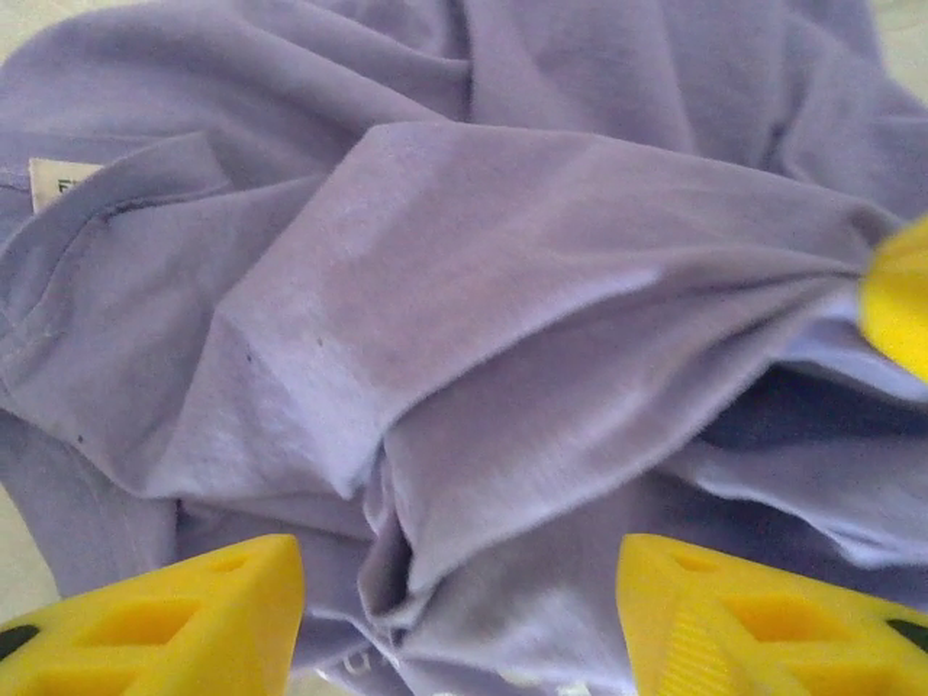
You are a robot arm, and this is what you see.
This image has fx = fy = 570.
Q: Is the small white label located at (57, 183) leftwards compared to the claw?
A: Yes
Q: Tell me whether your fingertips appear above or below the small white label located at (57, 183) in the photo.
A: Below
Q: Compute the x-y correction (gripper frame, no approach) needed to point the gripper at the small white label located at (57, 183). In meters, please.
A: Left: 0.107 m / up: 0.046 m
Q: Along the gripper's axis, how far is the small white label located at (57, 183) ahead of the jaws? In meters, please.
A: 0.087 m
